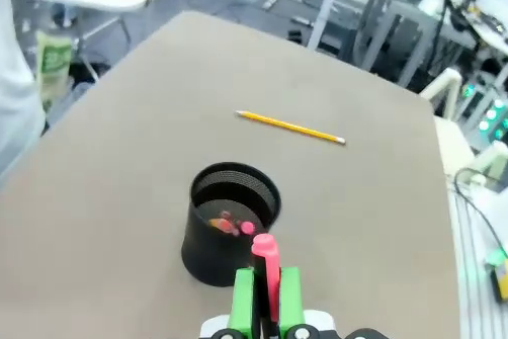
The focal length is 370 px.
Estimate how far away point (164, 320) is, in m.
0.334
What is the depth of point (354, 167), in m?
0.543
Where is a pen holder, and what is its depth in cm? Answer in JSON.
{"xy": [235, 193], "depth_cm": 36.6}
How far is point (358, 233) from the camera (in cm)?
46.3
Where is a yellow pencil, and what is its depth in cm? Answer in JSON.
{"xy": [246, 114], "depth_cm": 55.1}
